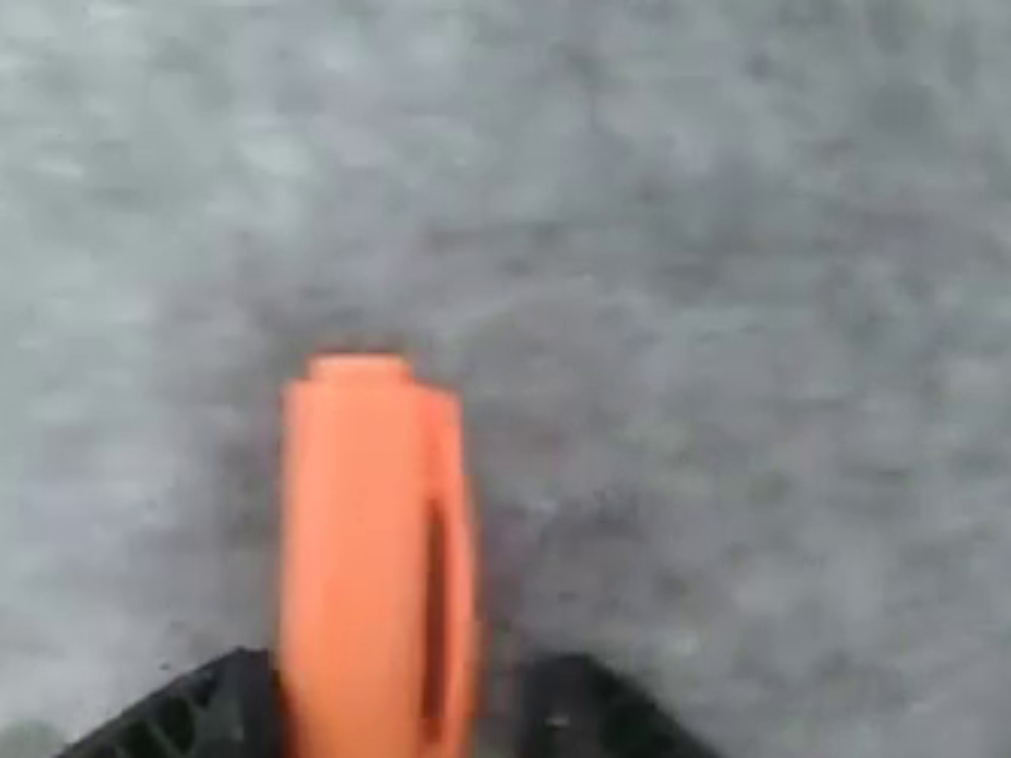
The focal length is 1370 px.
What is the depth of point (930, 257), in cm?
12.1
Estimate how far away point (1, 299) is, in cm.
12.4
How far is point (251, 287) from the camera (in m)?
0.123
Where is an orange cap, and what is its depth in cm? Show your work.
Pixel: (376, 613)
Endpoints: (281, 605), (476, 605)
Apparent size = 476 - 281 = 195 px
Physical size ~ 1.7 cm
Distance from the camera = focal length * physical size / apparent size = 1370 * 1.7 / 195 = 11.9 cm
